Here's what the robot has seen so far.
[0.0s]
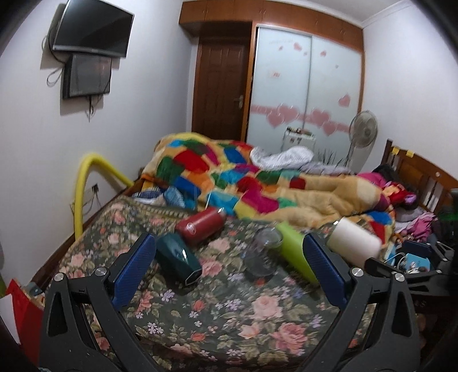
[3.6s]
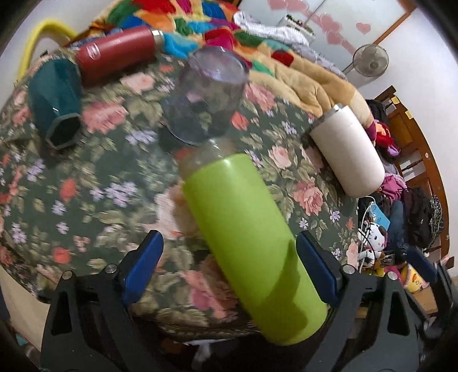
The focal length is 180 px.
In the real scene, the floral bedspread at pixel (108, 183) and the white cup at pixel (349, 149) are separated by 0.3 metres, point to point.
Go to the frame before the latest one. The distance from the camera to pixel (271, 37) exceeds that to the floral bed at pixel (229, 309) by 1.3 metres.
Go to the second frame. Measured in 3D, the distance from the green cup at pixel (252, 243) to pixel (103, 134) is 0.2 metres.
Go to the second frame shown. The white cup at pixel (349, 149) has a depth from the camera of 0.2 metres.
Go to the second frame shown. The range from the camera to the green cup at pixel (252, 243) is 0.1 metres.
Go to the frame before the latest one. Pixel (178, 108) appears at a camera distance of 2.4 metres.
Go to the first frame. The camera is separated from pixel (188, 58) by 2.3 metres.
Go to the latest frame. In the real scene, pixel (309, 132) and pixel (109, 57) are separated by 0.3 metres, point to point.
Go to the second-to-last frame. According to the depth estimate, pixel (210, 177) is 0.8 metres from the camera.
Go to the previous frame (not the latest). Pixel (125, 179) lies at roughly 1.3 metres from the camera.
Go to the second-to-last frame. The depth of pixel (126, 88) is 1.2 metres.
